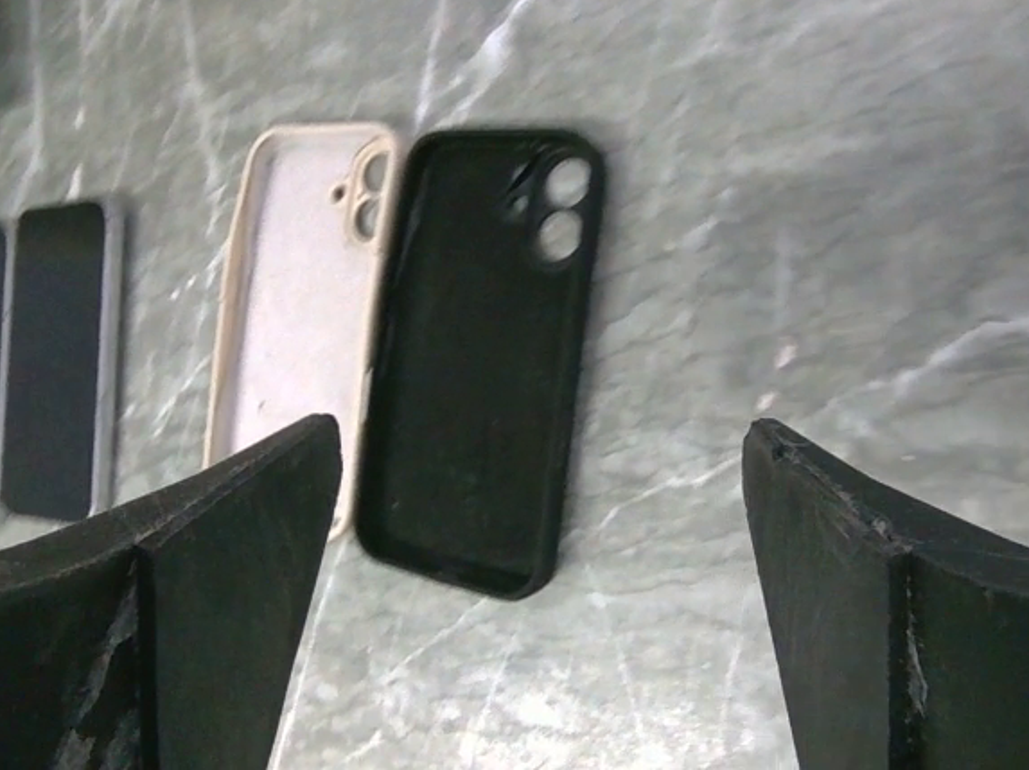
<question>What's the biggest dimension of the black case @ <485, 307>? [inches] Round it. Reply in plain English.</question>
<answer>I make the black case @ <485, 307> about 6 inches.</answer>
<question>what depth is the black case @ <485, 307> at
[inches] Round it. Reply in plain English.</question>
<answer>The black case @ <485, 307> sits about 10 inches away.</answer>
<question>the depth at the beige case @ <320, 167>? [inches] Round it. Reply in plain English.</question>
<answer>12 inches from the camera.</answer>
